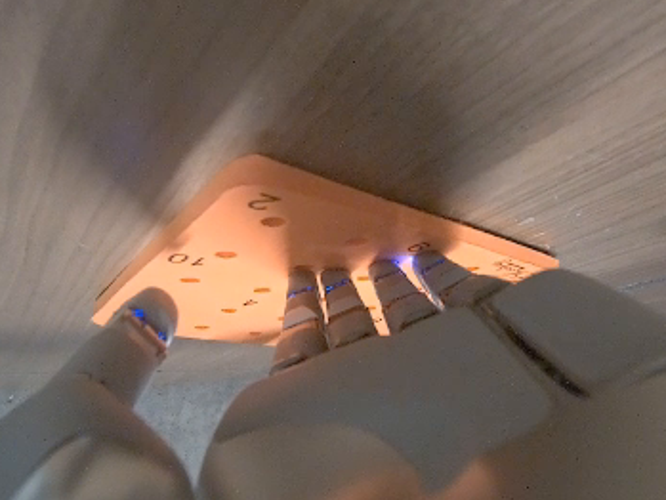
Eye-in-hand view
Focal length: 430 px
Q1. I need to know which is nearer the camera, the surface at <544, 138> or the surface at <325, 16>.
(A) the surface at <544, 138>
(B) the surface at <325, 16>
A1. B

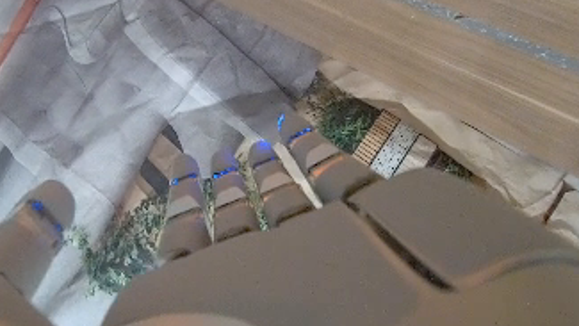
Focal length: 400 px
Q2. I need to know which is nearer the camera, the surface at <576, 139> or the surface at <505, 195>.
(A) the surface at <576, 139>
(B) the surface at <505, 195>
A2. A

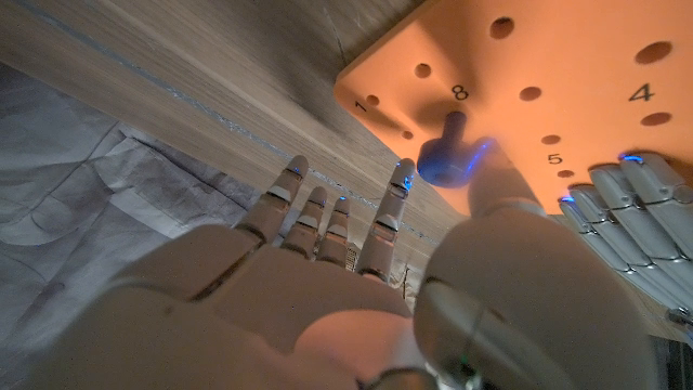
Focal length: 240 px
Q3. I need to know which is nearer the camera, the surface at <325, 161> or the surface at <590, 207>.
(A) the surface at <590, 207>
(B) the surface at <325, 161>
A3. A

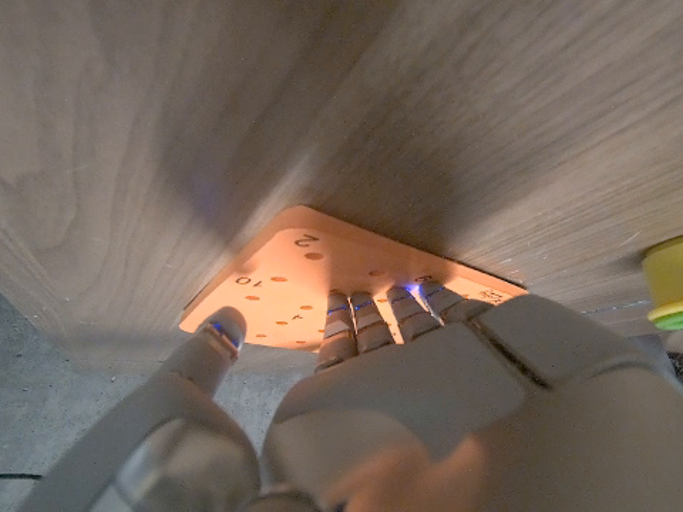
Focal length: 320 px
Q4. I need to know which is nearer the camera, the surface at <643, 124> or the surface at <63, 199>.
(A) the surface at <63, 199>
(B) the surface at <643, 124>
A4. B

